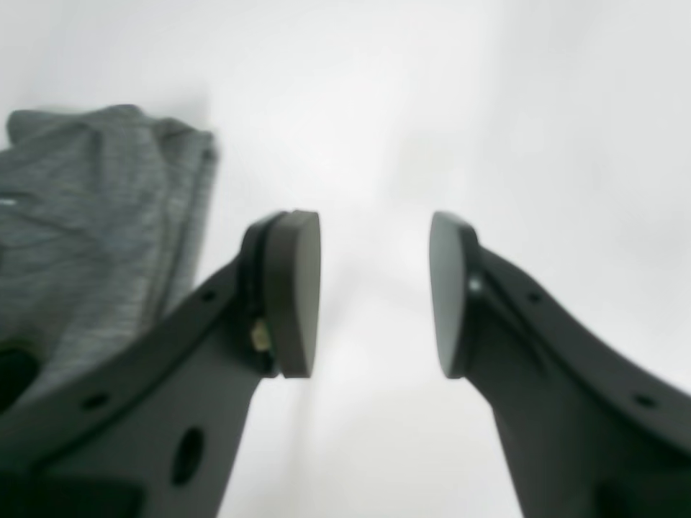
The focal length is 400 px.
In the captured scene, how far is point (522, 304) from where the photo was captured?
0.245ft

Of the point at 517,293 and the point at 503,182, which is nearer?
the point at 517,293

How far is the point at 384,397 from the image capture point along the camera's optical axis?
0.729ft

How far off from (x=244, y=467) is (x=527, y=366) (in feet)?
0.706

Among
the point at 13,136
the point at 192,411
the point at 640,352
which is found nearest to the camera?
the point at 192,411

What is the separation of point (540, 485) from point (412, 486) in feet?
0.552

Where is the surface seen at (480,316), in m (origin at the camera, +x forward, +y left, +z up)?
(0.085, -0.030, -0.013)

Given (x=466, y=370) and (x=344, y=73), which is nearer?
(x=466, y=370)

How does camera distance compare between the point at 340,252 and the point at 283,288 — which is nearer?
the point at 283,288

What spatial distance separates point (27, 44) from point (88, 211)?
0.165m

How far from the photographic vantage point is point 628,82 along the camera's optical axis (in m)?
0.216

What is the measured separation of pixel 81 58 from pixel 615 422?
0.387 metres

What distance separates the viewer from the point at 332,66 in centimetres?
26.0

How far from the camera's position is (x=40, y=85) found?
12.28 inches

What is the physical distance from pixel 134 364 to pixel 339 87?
0.232m

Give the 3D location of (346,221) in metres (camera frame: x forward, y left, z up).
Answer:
(0.242, -0.001, 0.023)

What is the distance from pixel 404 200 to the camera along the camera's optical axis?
0.775 ft

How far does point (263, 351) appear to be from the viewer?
96mm

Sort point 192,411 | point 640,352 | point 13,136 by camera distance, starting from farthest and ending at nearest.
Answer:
point 13,136, point 640,352, point 192,411

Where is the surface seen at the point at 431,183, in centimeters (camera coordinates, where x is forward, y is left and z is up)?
(23.4, -5.2, 4.6)

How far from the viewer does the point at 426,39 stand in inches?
9.77

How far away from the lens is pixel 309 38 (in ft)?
0.875

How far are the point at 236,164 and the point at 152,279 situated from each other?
3.54 inches
